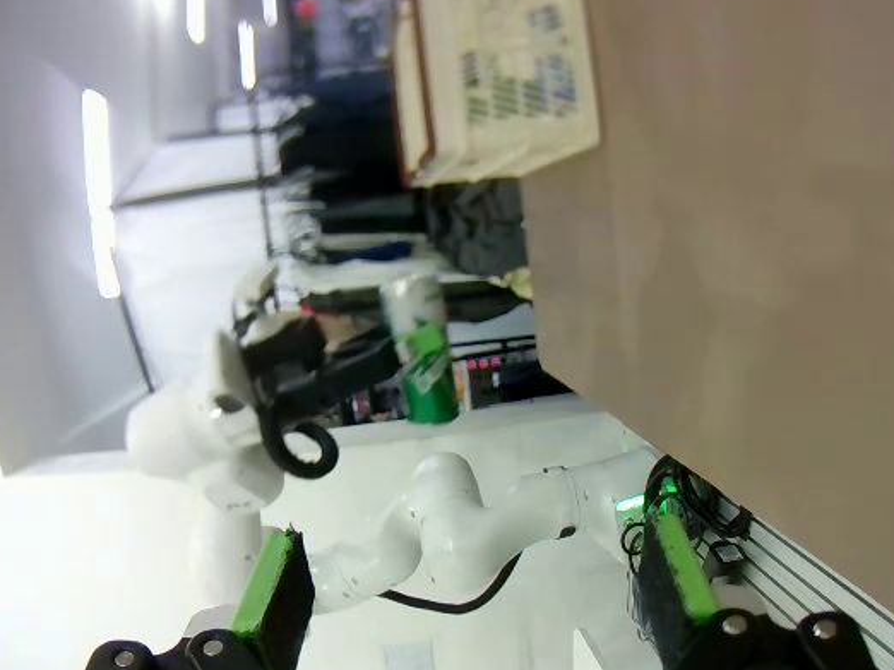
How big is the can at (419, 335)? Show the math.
Physical size ≈ 13.2 cm
Edges: (407, 276), (437, 424)
Size in the image = √((437 - 407)² + (424 - 276)²) = 151 px
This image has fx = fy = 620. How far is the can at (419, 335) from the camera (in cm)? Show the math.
Distance = focal length × physical size / size in the image = 620 × 13.2 / 151 = 54.2 cm
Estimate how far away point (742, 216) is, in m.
0.43
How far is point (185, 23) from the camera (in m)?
2.27
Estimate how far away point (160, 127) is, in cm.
232.9
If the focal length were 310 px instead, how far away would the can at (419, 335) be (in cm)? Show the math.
Distance = focal length × physical size / size in the image = 310 × 13.2 / 151 = 27.1 cm
